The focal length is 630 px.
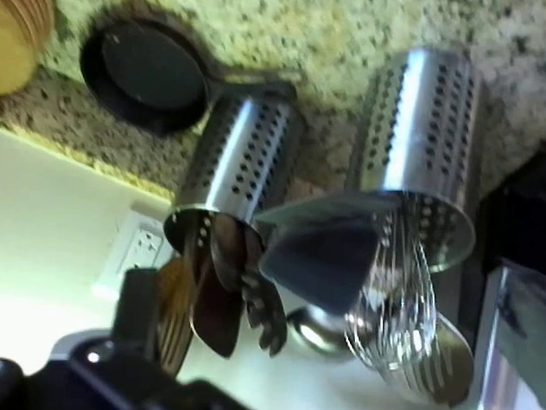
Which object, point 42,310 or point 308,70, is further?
point 308,70

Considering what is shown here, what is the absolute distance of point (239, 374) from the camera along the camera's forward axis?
0.694 metres

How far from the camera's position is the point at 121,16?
704 millimetres

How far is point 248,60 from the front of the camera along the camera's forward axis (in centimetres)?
71.1

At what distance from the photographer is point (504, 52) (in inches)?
24.84

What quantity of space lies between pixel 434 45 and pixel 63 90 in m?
0.441

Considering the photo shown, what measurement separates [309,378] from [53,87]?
0.472 m

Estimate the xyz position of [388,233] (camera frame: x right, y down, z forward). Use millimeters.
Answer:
(107, 27, 608)

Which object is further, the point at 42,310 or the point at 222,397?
the point at 42,310

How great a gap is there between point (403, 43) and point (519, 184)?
0.706ft

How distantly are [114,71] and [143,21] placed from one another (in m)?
0.092

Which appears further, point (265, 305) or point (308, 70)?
point (308, 70)

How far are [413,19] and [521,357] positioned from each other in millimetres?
521

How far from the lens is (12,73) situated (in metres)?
0.704

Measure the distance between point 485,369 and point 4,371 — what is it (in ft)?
1.945

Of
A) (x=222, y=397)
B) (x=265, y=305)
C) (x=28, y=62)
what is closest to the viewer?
(x=222, y=397)

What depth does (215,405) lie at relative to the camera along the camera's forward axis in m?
0.091

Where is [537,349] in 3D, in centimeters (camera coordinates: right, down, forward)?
(5.9, 3.3, 14.7)

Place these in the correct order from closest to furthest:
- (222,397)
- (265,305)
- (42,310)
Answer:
(222,397), (265,305), (42,310)

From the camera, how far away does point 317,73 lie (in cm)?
70.1

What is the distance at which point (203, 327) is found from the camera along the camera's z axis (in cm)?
56.2

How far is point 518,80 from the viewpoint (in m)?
0.651

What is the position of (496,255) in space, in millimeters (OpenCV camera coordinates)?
(239, 56, 708)
